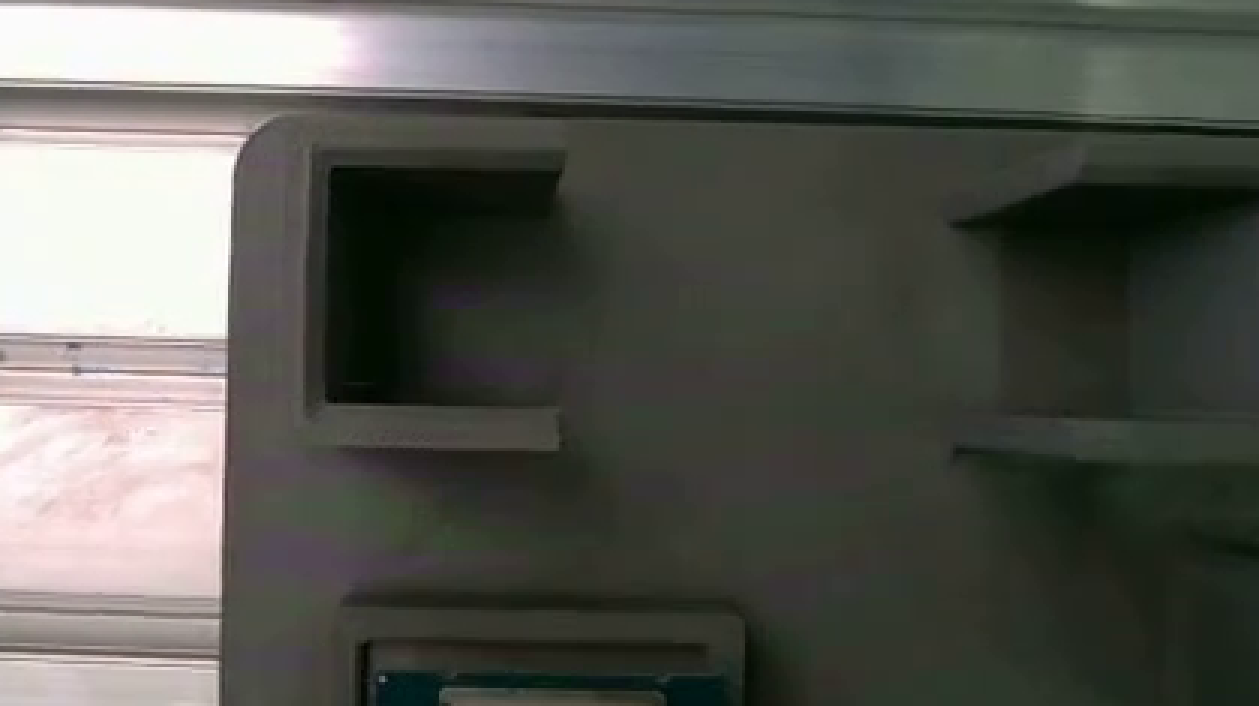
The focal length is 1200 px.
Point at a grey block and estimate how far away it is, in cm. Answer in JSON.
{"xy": [1173, 304], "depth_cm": 16.6}
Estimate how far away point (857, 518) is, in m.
0.178
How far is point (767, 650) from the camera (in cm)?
17.8
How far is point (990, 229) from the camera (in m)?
0.178
